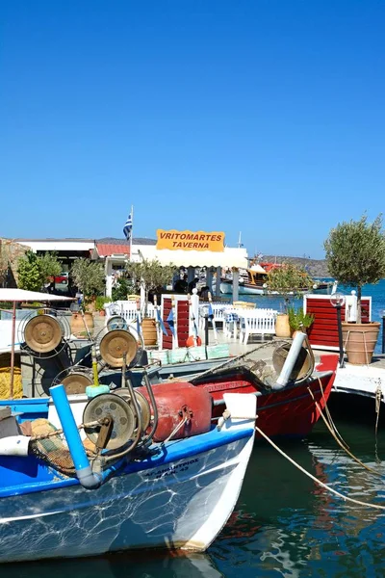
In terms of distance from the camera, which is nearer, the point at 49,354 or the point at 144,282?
the point at 49,354

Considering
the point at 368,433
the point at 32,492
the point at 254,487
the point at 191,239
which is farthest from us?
the point at 191,239

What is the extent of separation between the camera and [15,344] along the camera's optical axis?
12.1 meters

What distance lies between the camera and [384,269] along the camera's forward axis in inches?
645

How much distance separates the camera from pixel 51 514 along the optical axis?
7.36 metres

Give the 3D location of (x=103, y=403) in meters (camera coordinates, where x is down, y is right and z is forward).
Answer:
(1.28, -1.00, 7.18)

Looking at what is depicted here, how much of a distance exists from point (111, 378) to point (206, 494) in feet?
13.5

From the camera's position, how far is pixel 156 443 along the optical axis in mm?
7820

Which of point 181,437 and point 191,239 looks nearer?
point 181,437

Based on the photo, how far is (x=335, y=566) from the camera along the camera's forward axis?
7859 mm

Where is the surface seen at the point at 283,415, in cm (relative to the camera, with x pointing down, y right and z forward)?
(239, 171, 1210)

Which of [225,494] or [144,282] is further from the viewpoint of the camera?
[144,282]

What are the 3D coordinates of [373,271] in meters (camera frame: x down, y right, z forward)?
(-0.45, 4.63, 16.39)

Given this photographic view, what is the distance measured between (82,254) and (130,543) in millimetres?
36101

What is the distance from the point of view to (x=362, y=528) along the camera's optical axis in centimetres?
886

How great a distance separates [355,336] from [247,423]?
7.33m

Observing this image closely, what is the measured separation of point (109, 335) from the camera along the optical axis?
11.5 m

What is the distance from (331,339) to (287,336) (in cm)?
171

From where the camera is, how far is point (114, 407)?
7.16 m

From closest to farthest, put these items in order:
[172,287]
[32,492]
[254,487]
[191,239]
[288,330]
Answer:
1. [32,492]
2. [254,487]
3. [288,330]
4. [191,239]
5. [172,287]

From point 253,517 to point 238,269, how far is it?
50.6 feet

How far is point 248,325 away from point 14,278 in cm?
1664

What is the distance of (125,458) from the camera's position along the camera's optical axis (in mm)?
7227
